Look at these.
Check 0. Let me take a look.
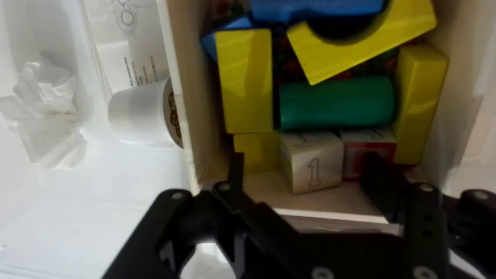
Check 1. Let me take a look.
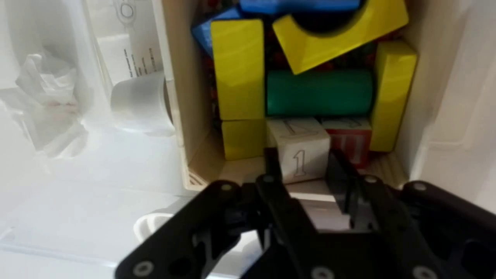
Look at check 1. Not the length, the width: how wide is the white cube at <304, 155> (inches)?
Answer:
The white cube at <304, 155>: about 1.2in.
